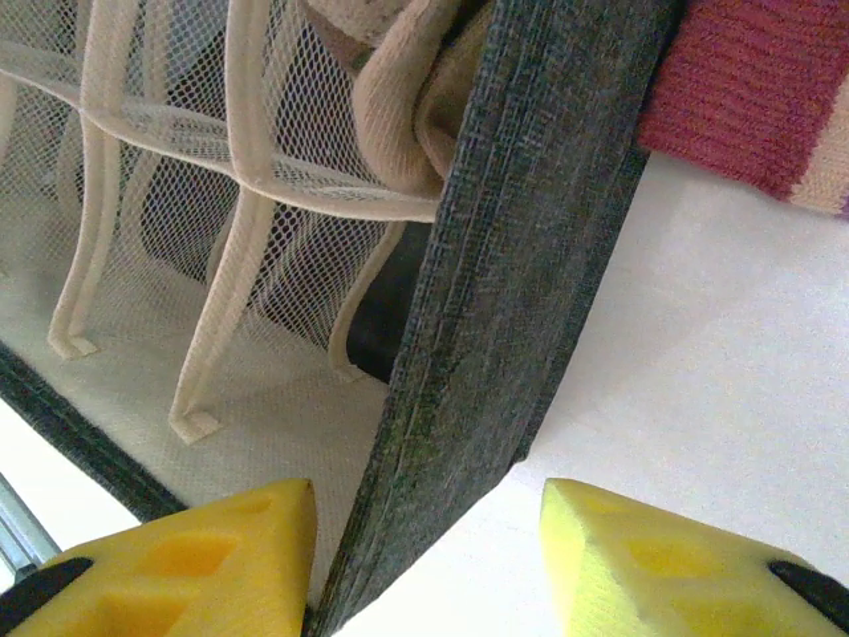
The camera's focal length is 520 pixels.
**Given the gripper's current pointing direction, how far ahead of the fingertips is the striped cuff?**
roughly 2.7 in

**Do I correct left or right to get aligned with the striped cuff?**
right

